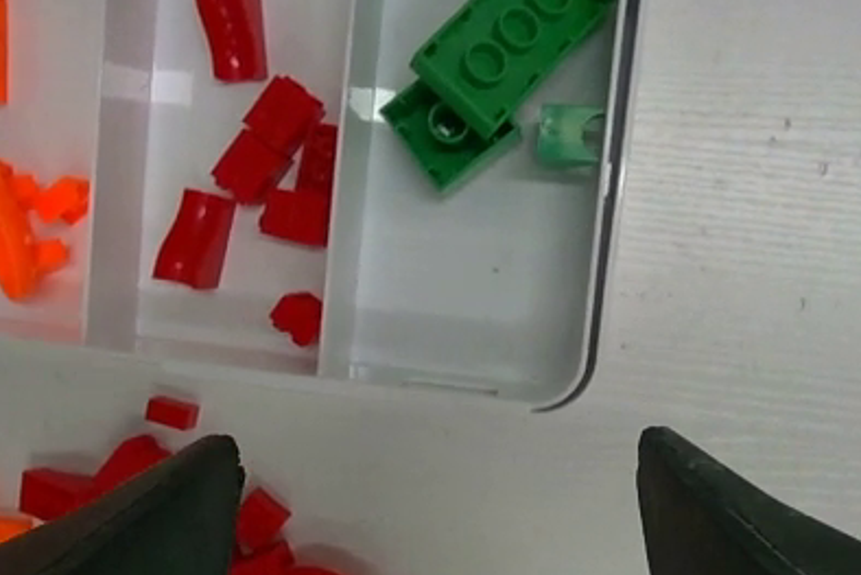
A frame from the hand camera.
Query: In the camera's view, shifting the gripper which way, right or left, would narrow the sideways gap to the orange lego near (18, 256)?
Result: left
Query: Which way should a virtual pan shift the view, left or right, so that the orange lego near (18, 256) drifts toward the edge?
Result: right
